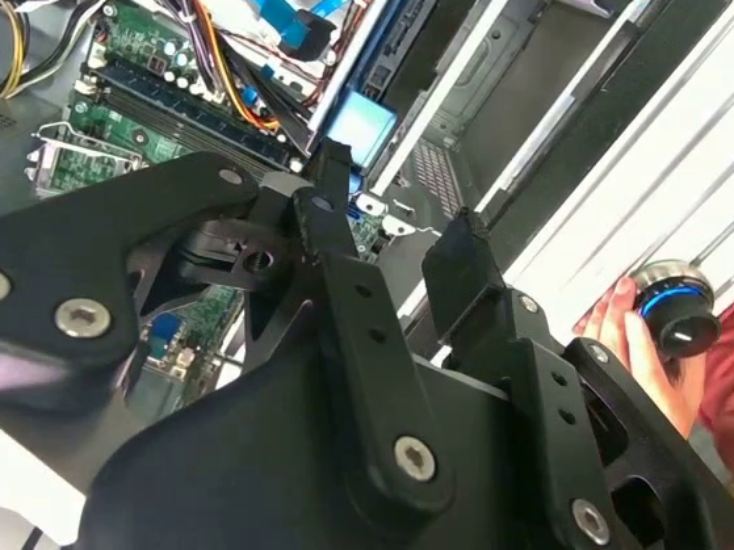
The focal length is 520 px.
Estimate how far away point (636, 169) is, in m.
0.39
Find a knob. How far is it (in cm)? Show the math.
Pixel: (675, 297)
Edges: (654, 262), (702, 351)
Apparent size = sqrt((702 - 654)**2 + (351 - 262)**2) = 101 px
Physical size ~ 7.6 cm
Depth = focal length * physical size / apparent size = 520 * 7.6 / 101 = 39.1 cm
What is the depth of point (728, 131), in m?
0.37
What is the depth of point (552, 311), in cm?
45.5
